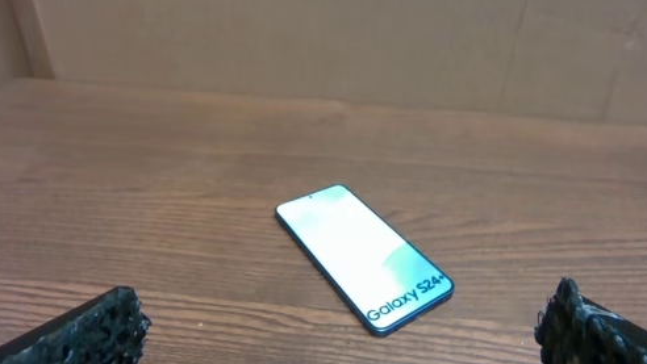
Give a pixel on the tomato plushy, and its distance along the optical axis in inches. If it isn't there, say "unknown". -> unknown
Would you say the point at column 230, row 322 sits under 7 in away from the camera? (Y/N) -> N
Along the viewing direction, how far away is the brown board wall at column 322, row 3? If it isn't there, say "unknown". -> 21.8 in
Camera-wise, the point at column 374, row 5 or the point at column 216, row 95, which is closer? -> the point at column 374, row 5
